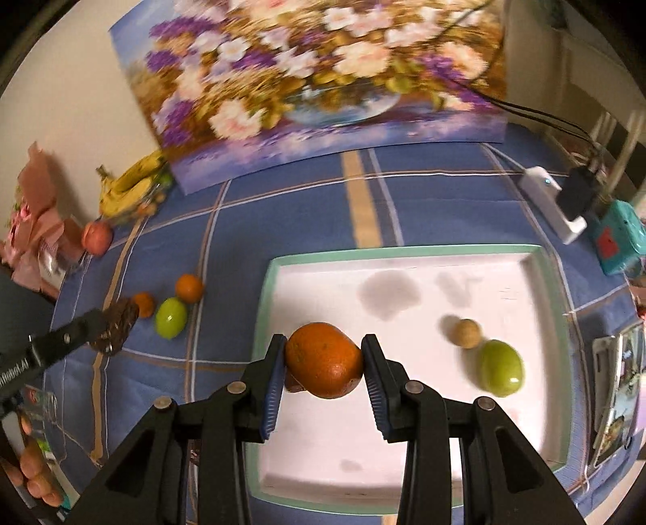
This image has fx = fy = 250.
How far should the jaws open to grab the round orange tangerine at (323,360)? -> 1.4 in
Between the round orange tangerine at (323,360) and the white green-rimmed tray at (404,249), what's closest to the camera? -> the round orange tangerine
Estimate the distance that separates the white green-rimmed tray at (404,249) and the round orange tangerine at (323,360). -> 6.1 in
